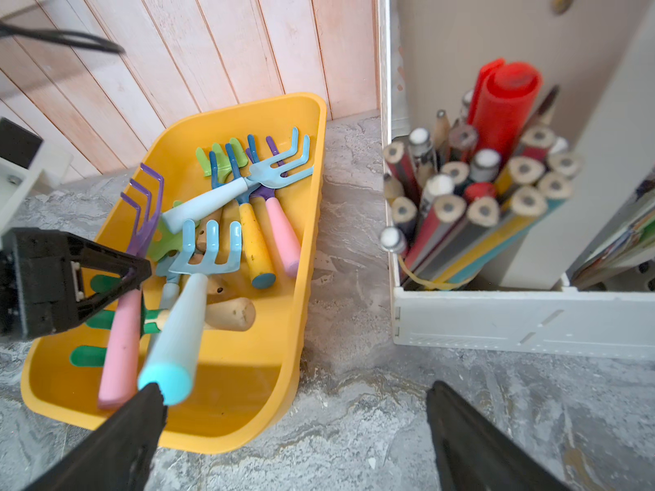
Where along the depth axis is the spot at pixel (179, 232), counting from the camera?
About 310 millimetres.
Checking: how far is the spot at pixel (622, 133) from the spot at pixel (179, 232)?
About 343 millimetres.
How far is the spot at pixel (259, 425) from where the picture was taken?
About 161 millimetres.
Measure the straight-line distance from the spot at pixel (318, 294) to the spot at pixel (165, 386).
About 161 millimetres.
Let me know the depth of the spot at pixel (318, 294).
About 278 millimetres.
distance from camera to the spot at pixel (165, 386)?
About 137 millimetres.
